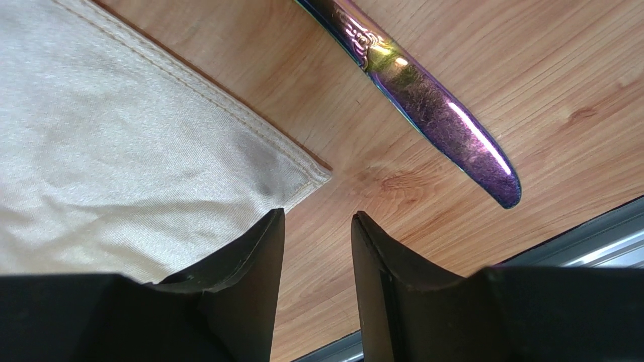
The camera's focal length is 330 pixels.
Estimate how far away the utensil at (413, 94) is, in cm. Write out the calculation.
True size: about 1.7 cm
Endpoints: (398, 110), (431, 76)
Apparent size = sqrt((431 - 398)^2 + (110 - 76)^2) = 47 px
Distance = focal length * true size / apparent size = 330 * 1.7 / 47 = 11.9 cm
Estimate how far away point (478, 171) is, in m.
0.15
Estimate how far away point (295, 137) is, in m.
0.14
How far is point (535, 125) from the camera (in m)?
0.14
